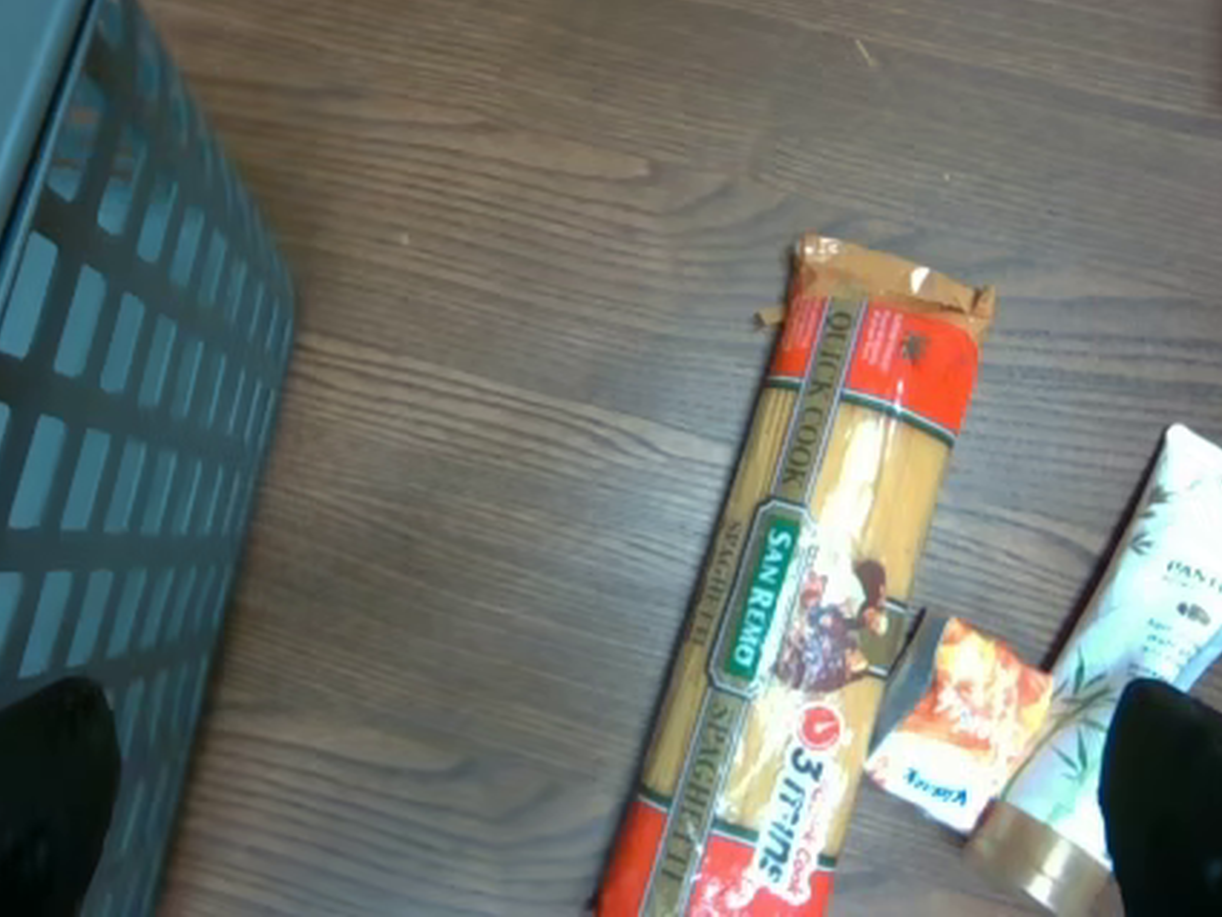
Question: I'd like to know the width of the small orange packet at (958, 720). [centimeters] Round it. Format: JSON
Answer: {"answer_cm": 6}

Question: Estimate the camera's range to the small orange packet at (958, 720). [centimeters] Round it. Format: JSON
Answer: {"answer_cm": 37}

